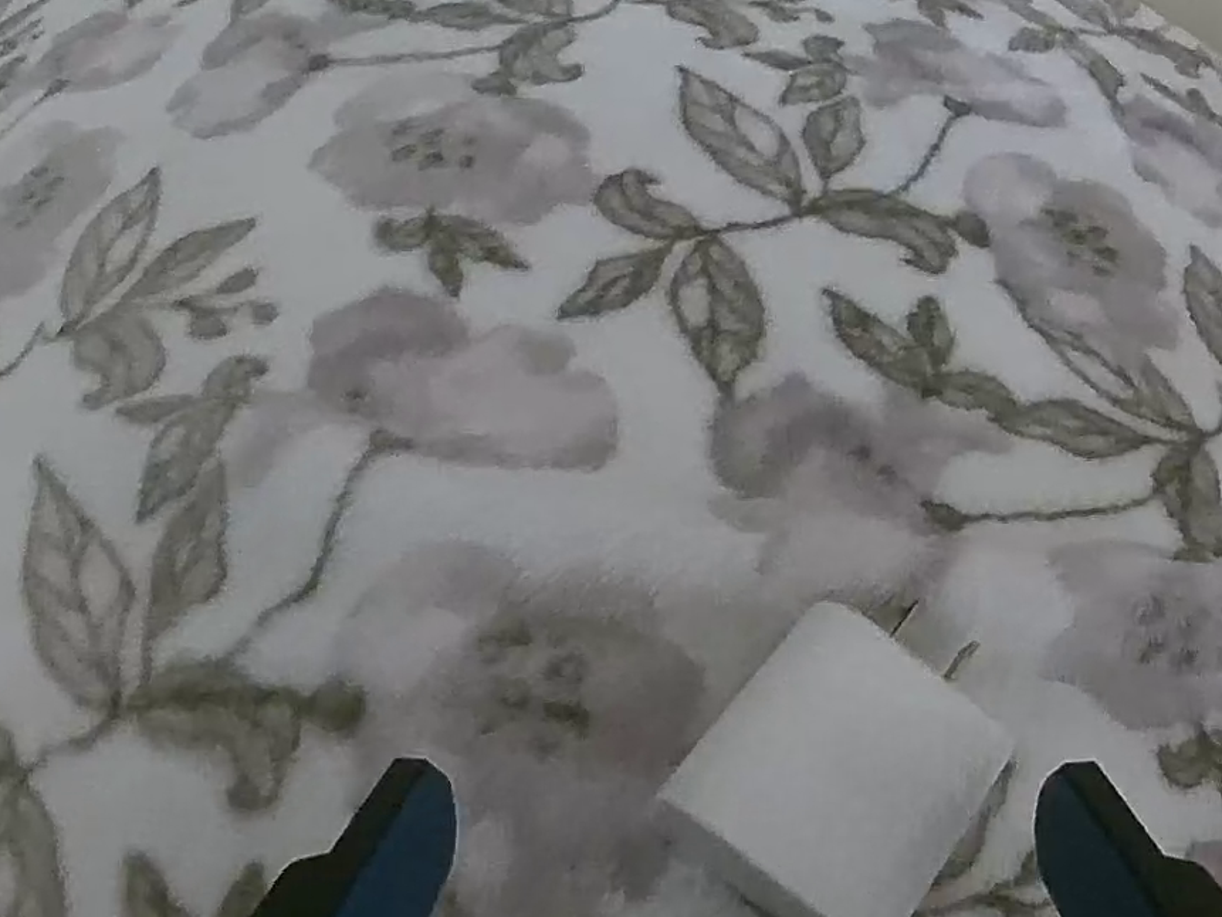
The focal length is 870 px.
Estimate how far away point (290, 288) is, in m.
0.17
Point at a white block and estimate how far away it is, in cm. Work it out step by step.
Position in the image: (840, 780)
Endpoints: (731, 702), (944, 859)
Span in the image = sqrt((944 - 731)**2 + (859 - 702)**2) = 265 px
Actual span ~ 4.0 cm
Depth = focal length * actual span / span in the image = 870 * 4.0 / 265 = 13.1 cm
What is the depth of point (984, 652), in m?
0.16
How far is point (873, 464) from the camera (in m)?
0.17
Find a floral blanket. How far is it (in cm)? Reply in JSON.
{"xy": [461, 242], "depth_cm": 18.4}
